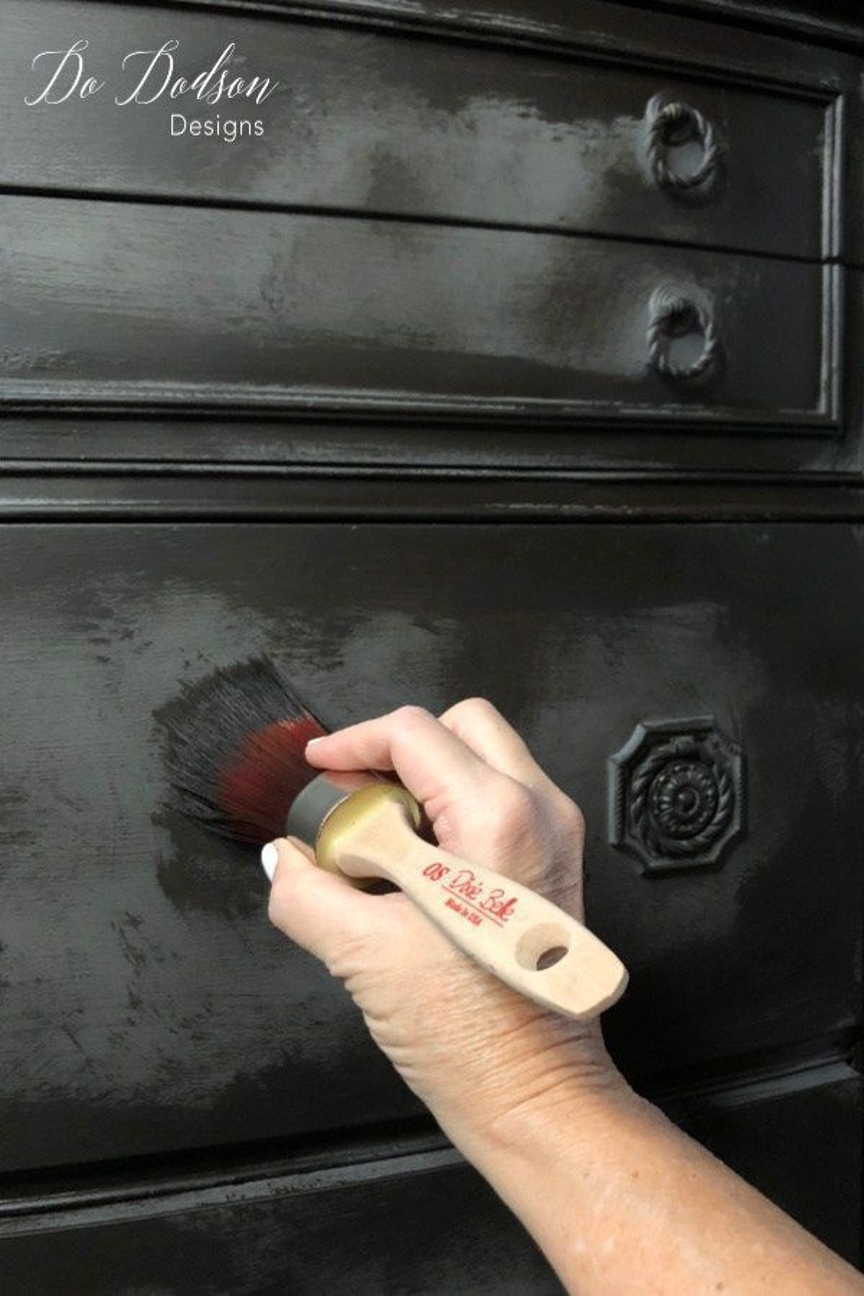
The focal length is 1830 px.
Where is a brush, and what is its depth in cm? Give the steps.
Pixel: (370, 834)
Endpoints: (176, 704), (617, 998)
Size in pixels = sqrt((617 - 176)^2 + (998 - 704)^2) = 530 px
Physical size ≈ 18.7 cm
Depth = focal length * physical size / size in pixels = 1830 * 18.7 / 530 = 64.6 cm
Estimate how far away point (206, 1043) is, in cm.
72.6
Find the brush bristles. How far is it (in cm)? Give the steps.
Pixel: (239, 750)
Endpoints: (232, 837), (248, 661)
Size in pixels = sqrt((248 - 232)^2 + (837 - 661)^2) = 177 px
Physical size ≈ 6.9 cm
Depth = focal length * physical size / size in pixels = 1830 * 6.9 / 177 = 71.3 cm
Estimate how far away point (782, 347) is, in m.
0.81
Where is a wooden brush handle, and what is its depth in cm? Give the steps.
Pixel: (488, 915)
Endpoints: (350, 825), (615, 998)
Size in pixels = sqrt((615 - 350)^2 + (998 - 825)^2) = 316 px
Physical size ≈ 9.6 cm
Depth = focal length * physical size / size in pixels = 1830 * 9.6 / 316 = 55.6 cm
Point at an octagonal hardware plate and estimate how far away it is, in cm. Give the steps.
Pixel: (676, 795)
Endpoints: (660, 871), (691, 720)
Size in pixels = sqrt((691 - 660)^2 + (871 - 720)^2) = 154 px
Physical size ≈ 6.8 cm
Depth = focal length * physical size / size in pixels = 1830 * 6.8 / 154 = 80.8 cm
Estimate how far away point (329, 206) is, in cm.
72.1
